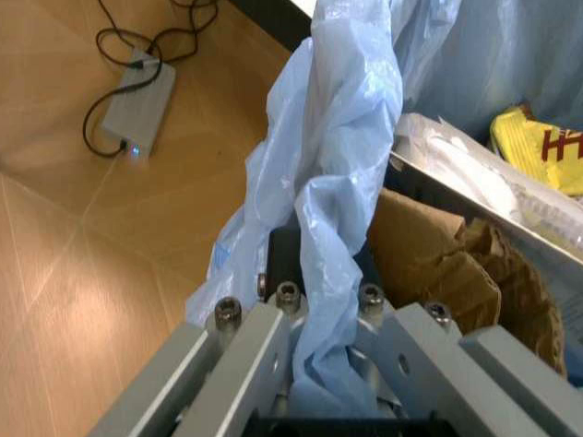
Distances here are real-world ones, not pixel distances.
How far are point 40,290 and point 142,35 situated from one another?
0.696 m

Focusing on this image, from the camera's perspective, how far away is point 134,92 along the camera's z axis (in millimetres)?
933

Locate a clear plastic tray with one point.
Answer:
(483, 185)

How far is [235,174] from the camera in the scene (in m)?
1.049

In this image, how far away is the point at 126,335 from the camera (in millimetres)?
778

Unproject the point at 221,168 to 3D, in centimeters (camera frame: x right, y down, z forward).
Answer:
(-23.9, -12.9, 103.4)

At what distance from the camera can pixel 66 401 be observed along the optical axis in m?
0.690

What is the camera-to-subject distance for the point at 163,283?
2.794ft

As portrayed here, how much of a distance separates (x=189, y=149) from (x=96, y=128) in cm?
26.9

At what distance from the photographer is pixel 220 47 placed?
117.5cm

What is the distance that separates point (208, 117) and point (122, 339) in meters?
0.602

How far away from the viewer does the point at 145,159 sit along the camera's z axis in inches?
36.53

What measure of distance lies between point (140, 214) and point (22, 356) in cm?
36.2

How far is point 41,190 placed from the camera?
0.789m

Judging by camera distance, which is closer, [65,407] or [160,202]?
[65,407]

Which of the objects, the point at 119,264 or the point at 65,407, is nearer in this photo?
the point at 65,407

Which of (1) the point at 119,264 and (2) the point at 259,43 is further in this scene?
(2) the point at 259,43

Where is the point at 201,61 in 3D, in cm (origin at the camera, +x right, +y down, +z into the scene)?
(-33.5, -44.0, 112.0)
